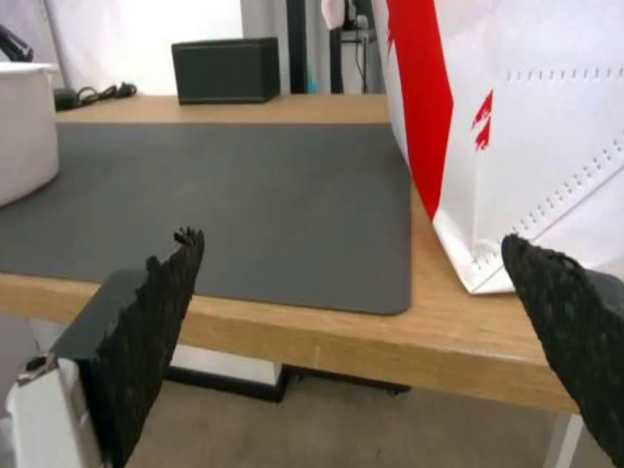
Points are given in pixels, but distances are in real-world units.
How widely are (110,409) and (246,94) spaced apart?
0.728 metres

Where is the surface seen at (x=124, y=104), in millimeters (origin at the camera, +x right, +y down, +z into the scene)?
(-441, -228, 857)

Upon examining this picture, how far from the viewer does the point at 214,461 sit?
1089mm

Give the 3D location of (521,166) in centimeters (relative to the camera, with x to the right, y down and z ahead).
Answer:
(10.9, -2.7, 18.2)

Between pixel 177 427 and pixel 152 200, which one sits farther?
pixel 177 427

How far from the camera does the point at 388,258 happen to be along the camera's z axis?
0.772 feet

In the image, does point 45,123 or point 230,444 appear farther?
point 230,444

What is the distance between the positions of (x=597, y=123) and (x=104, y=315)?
0.213 m

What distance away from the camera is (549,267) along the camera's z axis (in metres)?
0.097

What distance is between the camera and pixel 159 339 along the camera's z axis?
97 millimetres

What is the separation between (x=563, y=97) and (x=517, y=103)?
0.066 feet

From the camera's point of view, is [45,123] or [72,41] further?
[72,41]

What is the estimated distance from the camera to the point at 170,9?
872mm

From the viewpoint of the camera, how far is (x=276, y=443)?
1119mm

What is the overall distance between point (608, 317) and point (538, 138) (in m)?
0.121

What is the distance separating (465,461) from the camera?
1047mm

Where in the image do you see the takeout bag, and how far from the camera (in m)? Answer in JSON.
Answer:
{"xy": [547, 127], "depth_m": 0.175}

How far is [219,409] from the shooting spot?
1.224 metres
